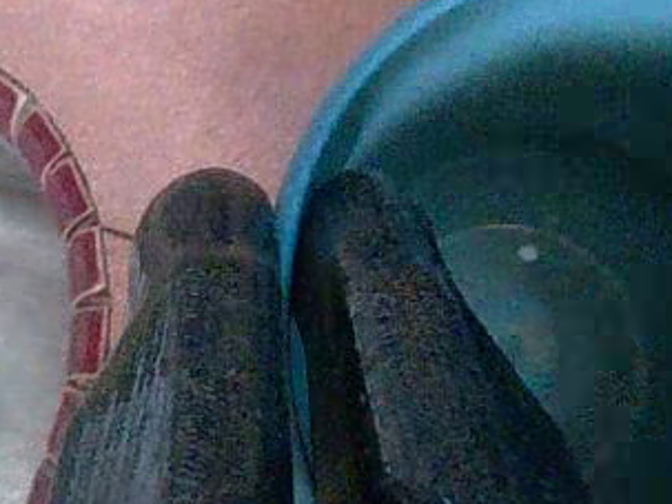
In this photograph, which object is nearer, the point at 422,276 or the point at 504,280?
the point at 422,276

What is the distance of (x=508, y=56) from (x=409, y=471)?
60 mm

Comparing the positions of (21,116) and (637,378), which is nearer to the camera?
(637,378)

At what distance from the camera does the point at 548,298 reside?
0.139 meters

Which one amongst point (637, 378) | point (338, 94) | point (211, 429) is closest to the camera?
point (211, 429)

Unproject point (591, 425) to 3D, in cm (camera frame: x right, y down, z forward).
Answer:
(3.5, 2.4, 13.3)

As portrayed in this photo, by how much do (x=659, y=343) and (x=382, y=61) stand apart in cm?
7.1

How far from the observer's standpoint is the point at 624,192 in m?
0.131

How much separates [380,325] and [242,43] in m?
0.179

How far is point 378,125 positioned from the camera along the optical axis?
9.8cm

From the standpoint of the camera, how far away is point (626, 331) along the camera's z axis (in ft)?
0.449

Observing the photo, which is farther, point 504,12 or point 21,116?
point 21,116

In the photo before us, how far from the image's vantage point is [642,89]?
0.109 metres

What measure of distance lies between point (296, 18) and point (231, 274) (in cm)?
17.2

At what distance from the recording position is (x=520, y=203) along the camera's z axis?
136 mm

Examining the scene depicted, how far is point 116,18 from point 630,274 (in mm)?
163

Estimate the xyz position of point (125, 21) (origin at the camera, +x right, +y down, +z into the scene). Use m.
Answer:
(-0.058, -0.064, 0.241)

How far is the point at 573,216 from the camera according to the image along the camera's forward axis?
0.136m

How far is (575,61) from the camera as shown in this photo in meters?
0.105

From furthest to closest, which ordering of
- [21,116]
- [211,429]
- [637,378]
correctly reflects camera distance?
1. [21,116]
2. [637,378]
3. [211,429]

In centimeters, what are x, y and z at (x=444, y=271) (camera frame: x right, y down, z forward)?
(0.8, 0.1, 7.2)

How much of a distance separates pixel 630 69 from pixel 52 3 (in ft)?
0.628

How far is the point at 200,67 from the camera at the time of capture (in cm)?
23.2
